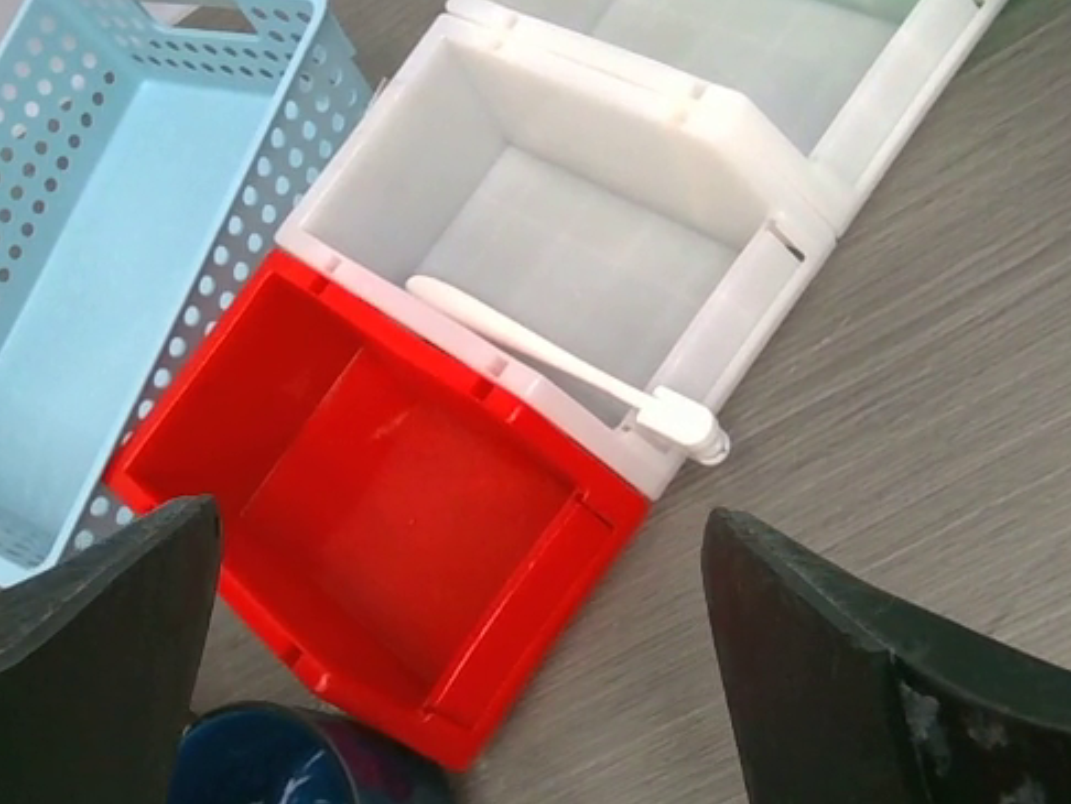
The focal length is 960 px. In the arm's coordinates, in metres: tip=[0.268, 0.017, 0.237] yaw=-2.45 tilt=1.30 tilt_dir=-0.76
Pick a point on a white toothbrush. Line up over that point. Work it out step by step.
White toothbrush: pixel (671, 415)
Spot straight below the gripper: (719, 692)
Gap right in the image: about 0.003 m
Gap up in the image: about 0.085 m
Image right, in the arm's axes = (cos(yaw), sin(yaw)) = (cos(-2.45), sin(-2.45)) = (-0.770, -0.638)
Image up, in the arm's axes = (-sin(yaw), cos(yaw)) = (0.638, -0.770)
Move = gap right * image right + gap up * image up = 0.003 * (-0.770, -0.638) + 0.085 * (0.638, -0.770) = (0.052, -0.067) m
New position = tip + move = (0.268, 0.017) + (0.052, -0.067) = (0.320, -0.050) m
Distance to move = sqrt(0.052^2 + (-0.067)^2) = 0.085 m
Lined up before the move (within 0.02 m)? 0.085 >= 0.02, so no
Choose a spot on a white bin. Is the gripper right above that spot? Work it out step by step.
White bin: pixel (534, 179)
Spot straight below the gripper: (719, 692)
Gap right in the image: about -0.060 m
Gap up in the image: about 0.234 m
Image right, in the arm's axes = (cos(yaw), sin(yaw)) = (cos(-2.45), sin(-2.45)) = (-0.770, -0.638)
Image up, in the arm's axes = (-sin(yaw), cos(yaw)) = (0.638, -0.770)
Move = gap right * image right + gap up * image up = -0.060 * (-0.770, -0.638) + 0.234 * (0.638, -0.770) = (0.195, -0.142) m
New position = tip + move = (0.268, 0.017) + (0.195, -0.142) = (0.463, -0.125) m
Distance to move = sqrt(0.195^2 + (-0.142)^2) = 0.241 m
Lined up (within 0.02 m)? 0.241 >= 0.02, so no
